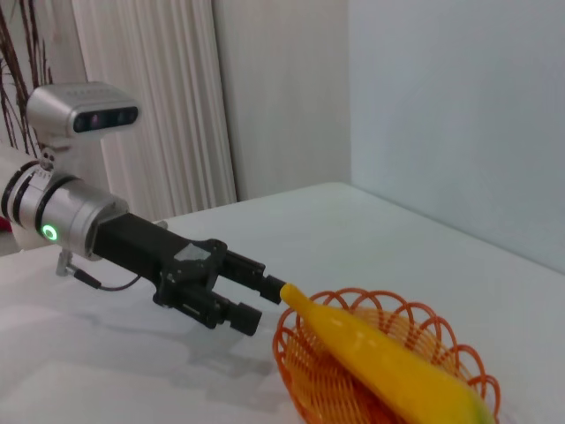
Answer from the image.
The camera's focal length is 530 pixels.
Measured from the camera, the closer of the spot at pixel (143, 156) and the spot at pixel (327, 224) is the spot at pixel (327, 224).
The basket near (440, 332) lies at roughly 18 inches from the camera.
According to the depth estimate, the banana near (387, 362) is 14 inches from the camera.
